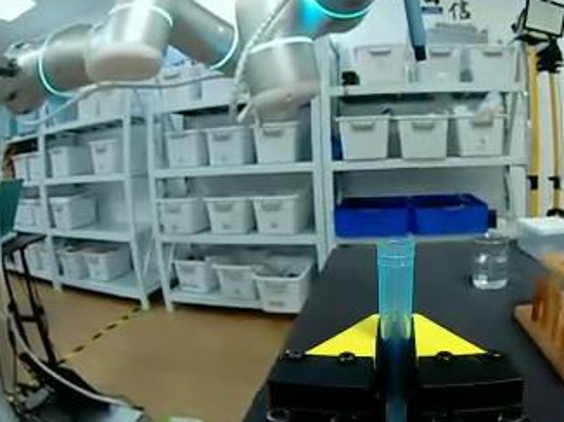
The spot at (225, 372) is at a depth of 1.68 meters.
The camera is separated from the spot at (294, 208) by 2.13 meters.
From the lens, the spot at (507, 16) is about 2.00 meters away.
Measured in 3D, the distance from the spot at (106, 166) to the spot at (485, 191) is 2.74 meters.
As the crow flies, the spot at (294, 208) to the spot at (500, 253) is 1.66 meters.
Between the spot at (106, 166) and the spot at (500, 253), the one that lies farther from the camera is the spot at (106, 166).
